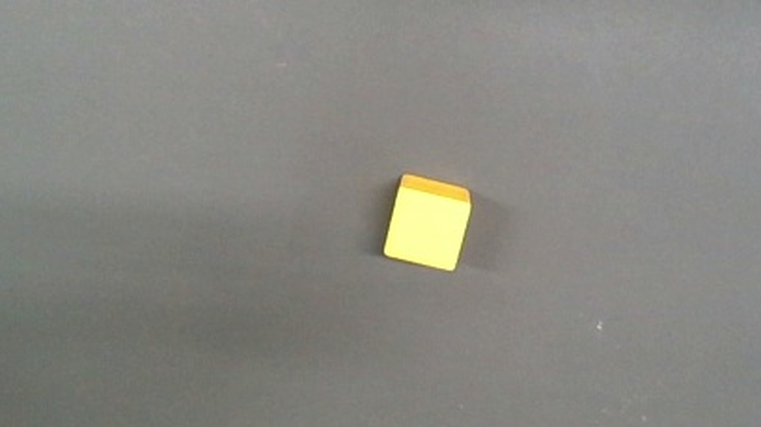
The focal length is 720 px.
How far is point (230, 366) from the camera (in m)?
0.575
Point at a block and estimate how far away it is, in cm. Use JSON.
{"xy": [433, 209], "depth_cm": 49.2}
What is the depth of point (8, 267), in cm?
56.0
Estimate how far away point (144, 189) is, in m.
0.544
